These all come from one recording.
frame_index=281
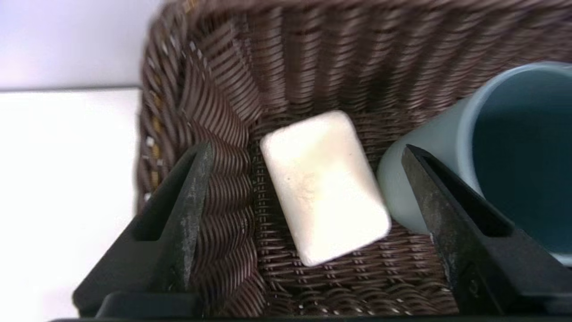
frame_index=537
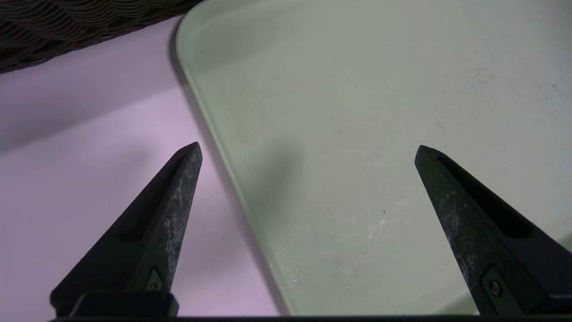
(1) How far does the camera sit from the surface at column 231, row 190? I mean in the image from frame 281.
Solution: Measured from the camera, the surface at column 231, row 190 is 7.2 inches away.
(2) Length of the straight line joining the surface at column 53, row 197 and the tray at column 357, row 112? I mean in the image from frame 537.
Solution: The distance from the surface at column 53, row 197 to the tray at column 357, row 112 is 8.3 inches.
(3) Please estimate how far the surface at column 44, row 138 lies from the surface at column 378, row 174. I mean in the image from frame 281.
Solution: As the crow flies, the surface at column 44, row 138 to the surface at column 378, row 174 is 10.5 inches.
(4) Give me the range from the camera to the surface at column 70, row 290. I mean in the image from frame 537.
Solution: Measured from the camera, the surface at column 70, row 290 is 2.4 inches away.
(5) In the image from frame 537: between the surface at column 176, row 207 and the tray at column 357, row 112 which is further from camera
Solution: Out of the surface at column 176, row 207 and the tray at column 357, row 112, the one further from the camera is the tray at column 357, row 112.
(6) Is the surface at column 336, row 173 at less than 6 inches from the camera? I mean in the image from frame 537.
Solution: No.
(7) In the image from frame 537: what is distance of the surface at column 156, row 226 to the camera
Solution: The distance between the lens and the surface at column 156, row 226 is 3.1 inches.
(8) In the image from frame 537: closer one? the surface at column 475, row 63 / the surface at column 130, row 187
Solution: Out of the surface at column 475, row 63 and the surface at column 130, row 187, closest to the camera is the surface at column 130, row 187.
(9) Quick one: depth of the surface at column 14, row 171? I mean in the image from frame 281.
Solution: The photo places the surface at column 14, row 171 at a depth of 9.0 inches.
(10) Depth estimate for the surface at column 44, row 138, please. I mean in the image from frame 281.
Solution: Seen from the camera, the surface at column 44, row 138 lies at a depth of 9.2 inches.
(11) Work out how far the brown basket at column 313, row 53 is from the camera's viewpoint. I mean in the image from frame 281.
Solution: The range from the camera to the brown basket at column 313, row 53 is 6.5 inches.
